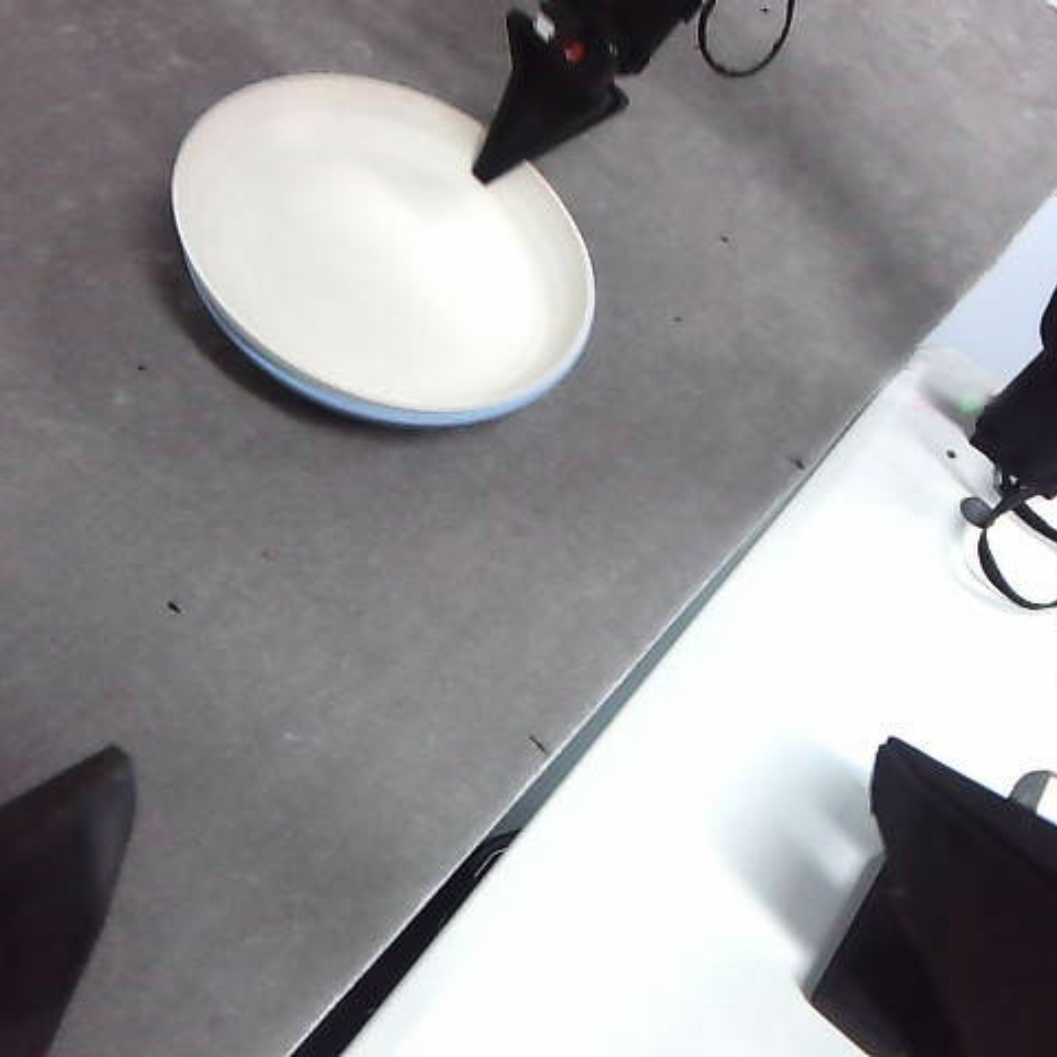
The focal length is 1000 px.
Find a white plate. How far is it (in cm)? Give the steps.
Position in the image: (426, 296)
Endpoints: (208, 112), (548, 389)
Size in pixels = √((548 - 208)² + (389 - 112)²) = 439 px
Actual size ≈ 21.1 cm
Distance from the camera = focal length × actual size / size in pixels = 1000 × 21.1 / 439 = 48.1 cm
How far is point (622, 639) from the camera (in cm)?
44.5
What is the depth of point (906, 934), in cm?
39.7
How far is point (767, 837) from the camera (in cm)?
41.3
